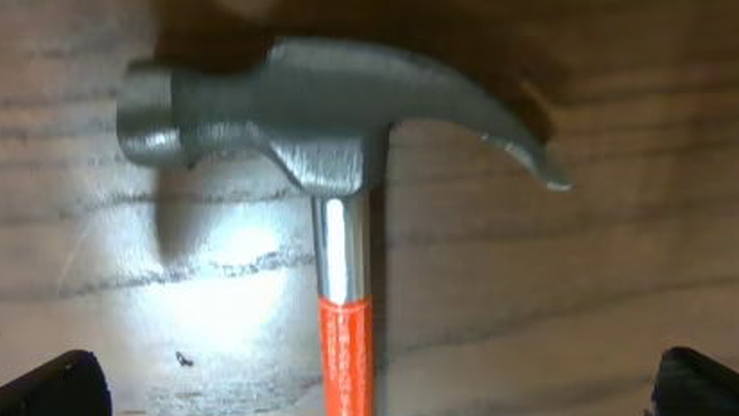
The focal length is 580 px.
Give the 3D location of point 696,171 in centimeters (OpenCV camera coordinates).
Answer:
(5.8, -0.7, 10.3)

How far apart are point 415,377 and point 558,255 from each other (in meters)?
0.041

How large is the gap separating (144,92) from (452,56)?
0.047m

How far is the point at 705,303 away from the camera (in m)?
0.118

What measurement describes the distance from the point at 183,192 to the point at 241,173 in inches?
0.46

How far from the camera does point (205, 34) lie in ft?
0.299

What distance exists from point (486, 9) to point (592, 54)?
1.9 cm

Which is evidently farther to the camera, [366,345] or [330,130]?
[366,345]

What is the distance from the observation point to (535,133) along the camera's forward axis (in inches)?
3.91

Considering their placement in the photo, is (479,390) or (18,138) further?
(479,390)

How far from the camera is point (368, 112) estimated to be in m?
0.084

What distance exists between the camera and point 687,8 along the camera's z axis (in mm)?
89

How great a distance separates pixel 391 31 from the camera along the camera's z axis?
0.091m

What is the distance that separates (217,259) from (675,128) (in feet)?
0.282

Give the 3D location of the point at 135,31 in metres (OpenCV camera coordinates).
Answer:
(-0.037, -0.028, 0.091)

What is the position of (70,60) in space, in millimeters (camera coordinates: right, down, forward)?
(-49, -24, 93)

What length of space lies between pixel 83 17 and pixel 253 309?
6.2 centimetres

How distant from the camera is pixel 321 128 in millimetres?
84

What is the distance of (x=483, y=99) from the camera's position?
0.284 feet

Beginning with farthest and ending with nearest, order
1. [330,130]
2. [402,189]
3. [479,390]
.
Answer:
[479,390], [402,189], [330,130]

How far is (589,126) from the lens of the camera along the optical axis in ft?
0.324

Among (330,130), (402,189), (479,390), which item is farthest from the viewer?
(479,390)
